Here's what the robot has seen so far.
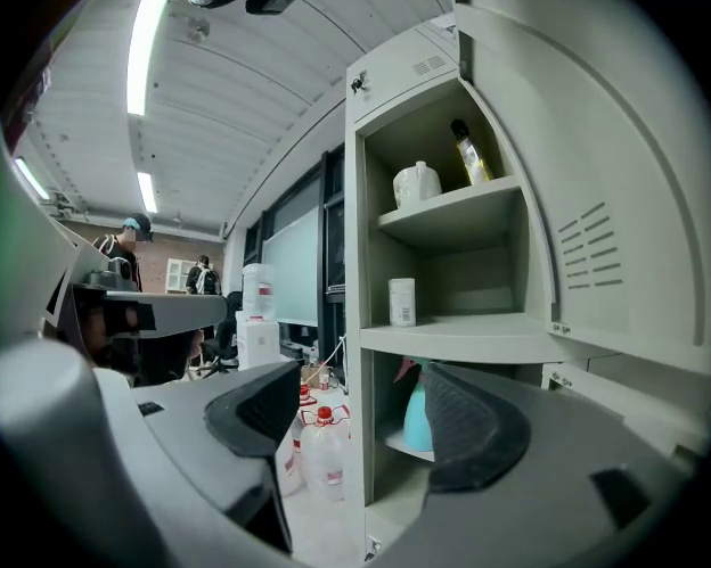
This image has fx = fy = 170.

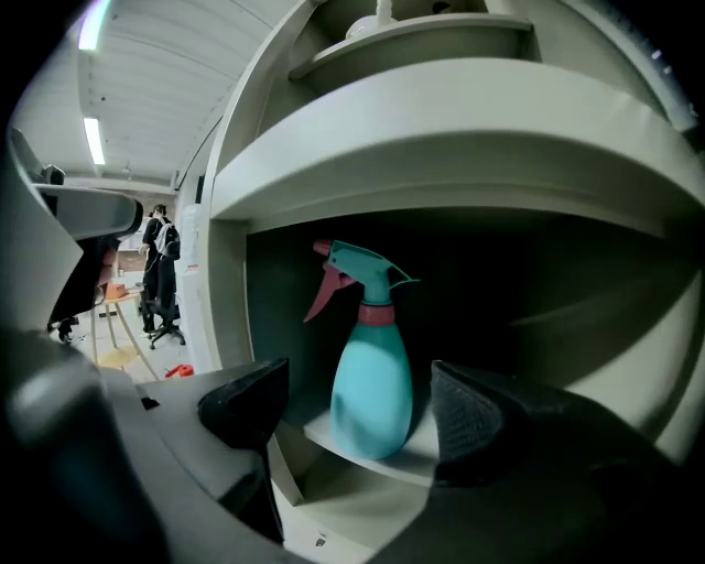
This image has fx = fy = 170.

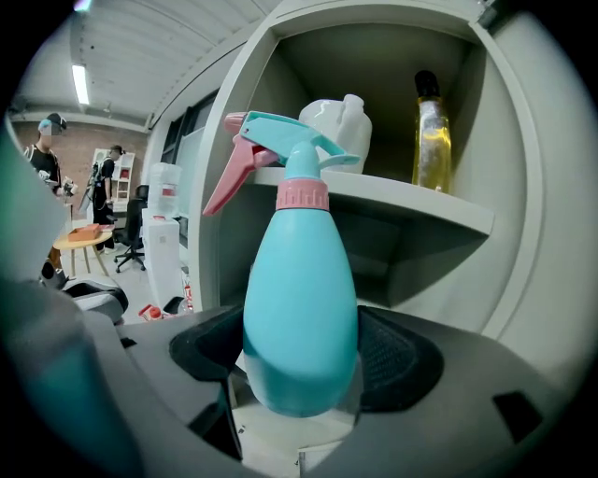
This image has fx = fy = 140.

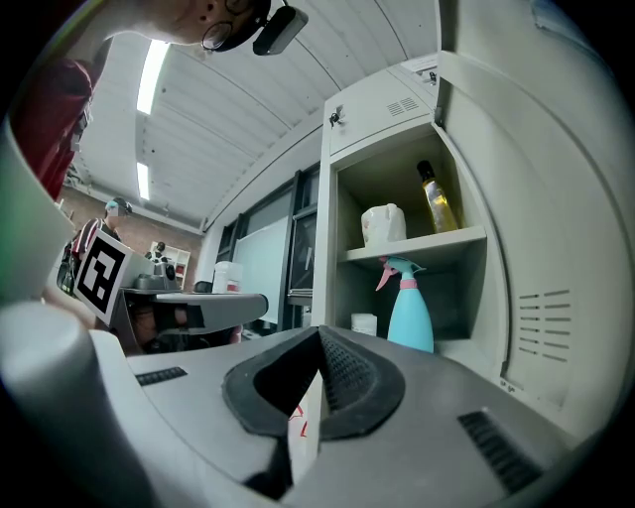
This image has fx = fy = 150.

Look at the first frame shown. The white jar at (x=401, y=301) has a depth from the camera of 28.0cm.
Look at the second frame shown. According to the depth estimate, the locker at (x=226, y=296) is 9.5cm from the camera.
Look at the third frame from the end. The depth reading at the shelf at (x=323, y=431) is 14.8cm.
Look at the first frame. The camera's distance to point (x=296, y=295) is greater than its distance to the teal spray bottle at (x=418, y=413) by 162.6cm.
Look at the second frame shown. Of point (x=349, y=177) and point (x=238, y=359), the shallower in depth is point (x=349, y=177).
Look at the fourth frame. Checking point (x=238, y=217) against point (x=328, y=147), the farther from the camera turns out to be point (x=238, y=217).
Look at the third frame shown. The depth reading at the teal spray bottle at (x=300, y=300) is 5.5cm.
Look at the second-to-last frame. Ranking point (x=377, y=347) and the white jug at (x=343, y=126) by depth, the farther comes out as the white jug at (x=343, y=126).
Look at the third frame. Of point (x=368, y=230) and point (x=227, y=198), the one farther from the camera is point (x=368, y=230).
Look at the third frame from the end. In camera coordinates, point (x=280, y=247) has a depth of 12.9cm.
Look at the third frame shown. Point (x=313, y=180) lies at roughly 6.8cm from the camera.
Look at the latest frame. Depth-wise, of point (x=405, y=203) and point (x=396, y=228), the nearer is point (x=396, y=228).
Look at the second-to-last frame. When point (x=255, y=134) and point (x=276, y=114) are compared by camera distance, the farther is point (x=276, y=114).
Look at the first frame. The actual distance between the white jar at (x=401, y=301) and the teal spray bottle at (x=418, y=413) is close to 20.6cm.
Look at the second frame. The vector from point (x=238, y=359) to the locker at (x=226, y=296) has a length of 4.8cm.
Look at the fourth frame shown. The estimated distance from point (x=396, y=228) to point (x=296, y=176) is 187.4cm.
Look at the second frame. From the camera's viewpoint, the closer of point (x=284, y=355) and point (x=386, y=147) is point (x=386, y=147).
